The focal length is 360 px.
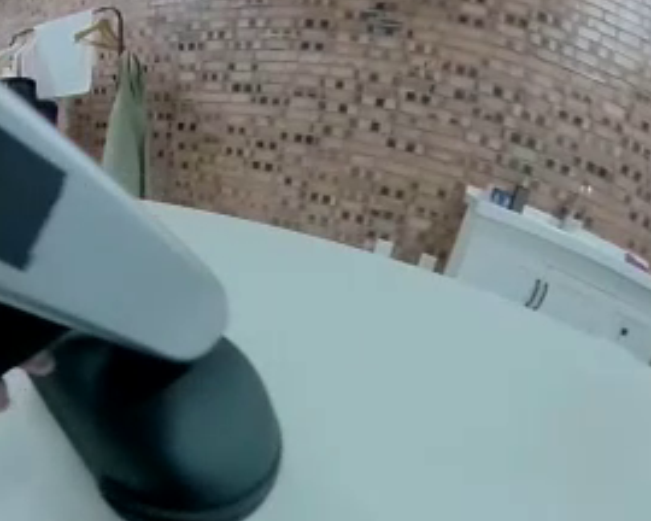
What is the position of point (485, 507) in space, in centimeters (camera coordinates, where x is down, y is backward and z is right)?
(10.9, -15.1, 8.5)

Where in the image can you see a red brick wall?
[442,42]

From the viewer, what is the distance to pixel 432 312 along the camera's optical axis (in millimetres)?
351

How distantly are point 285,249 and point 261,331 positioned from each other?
0.187 m

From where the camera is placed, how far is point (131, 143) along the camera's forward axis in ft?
6.012

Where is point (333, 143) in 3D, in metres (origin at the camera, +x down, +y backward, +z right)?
(-0.614, -2.023, 0.057)

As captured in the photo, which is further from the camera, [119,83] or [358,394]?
[119,83]

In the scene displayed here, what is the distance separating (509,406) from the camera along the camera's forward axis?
9.33 inches

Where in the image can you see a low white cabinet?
(562, 276)

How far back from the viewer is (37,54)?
5.641ft

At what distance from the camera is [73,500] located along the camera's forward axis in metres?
0.098

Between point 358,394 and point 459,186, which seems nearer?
point 358,394

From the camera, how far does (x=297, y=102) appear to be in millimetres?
2008

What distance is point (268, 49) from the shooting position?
1.962 m

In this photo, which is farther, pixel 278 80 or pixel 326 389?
pixel 278 80

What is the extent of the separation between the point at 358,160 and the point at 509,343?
1.788 meters

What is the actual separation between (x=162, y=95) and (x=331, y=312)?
236.7 centimetres

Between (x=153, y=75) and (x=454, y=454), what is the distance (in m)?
2.581

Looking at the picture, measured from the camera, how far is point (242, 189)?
220.8cm
